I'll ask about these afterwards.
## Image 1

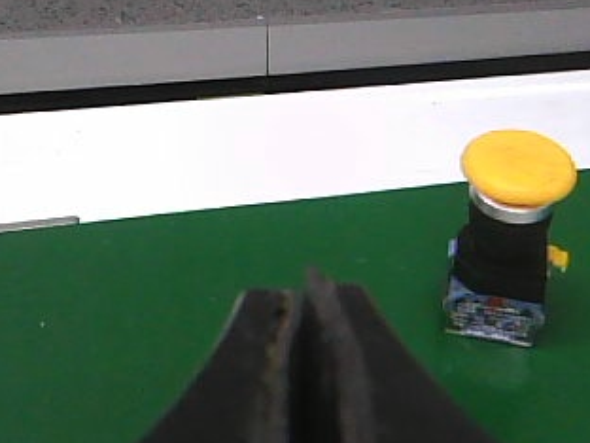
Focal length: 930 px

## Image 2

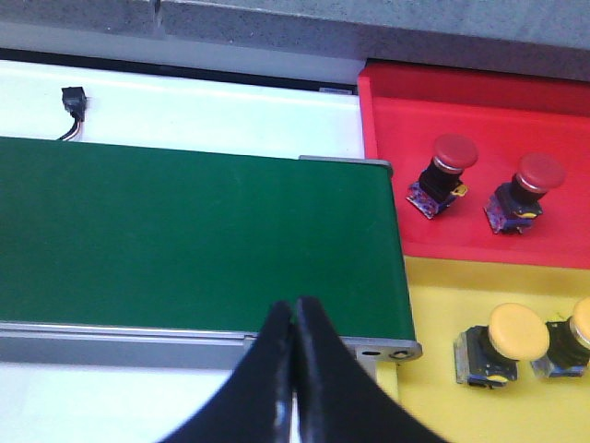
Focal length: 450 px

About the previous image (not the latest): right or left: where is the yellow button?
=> right
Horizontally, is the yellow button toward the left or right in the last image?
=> right
